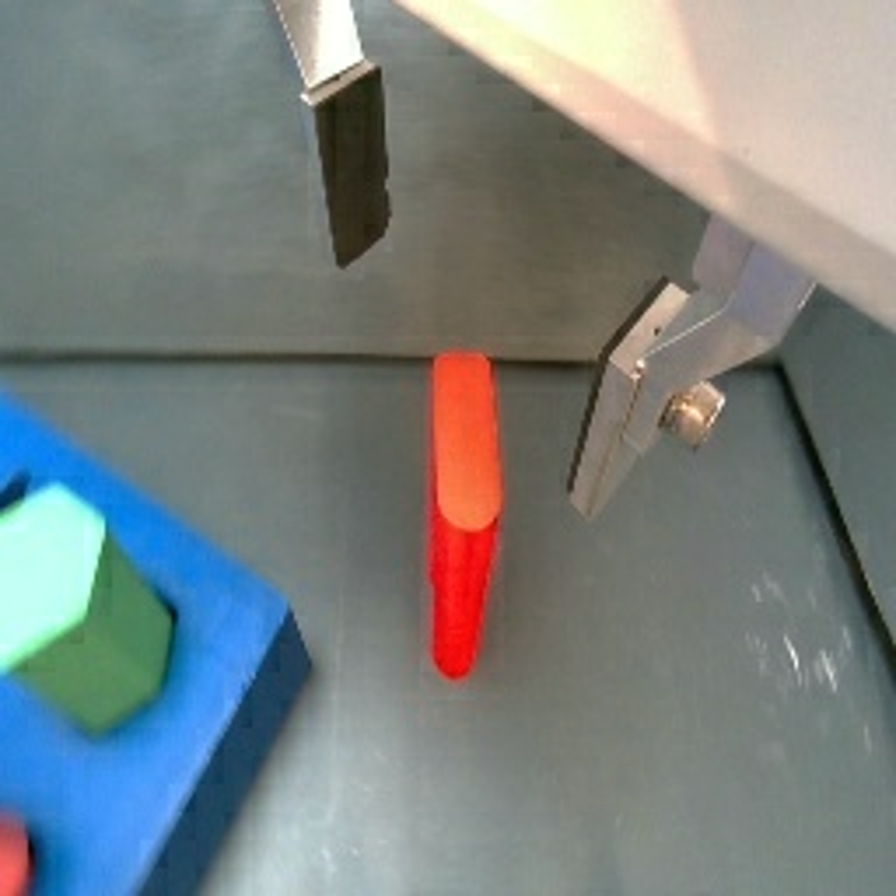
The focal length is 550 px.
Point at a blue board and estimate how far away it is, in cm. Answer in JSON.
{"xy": [145, 806], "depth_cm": 17.1}
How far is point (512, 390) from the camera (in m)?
0.316
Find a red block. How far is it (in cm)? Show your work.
Position in the image: (463, 474)
Edge pixels: (432, 516), (498, 516)
Size in pixels = 498 − 432 = 66 px
Physical size ≈ 2.0 cm
Distance from the camera = focal length × physical size ÷ size in pixels = 550 × 2.0 ÷ 66 = 16.7 cm
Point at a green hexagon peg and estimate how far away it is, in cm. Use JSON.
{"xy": [78, 624], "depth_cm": 14.7}
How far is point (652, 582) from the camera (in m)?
0.264
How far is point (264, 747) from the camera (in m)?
0.220
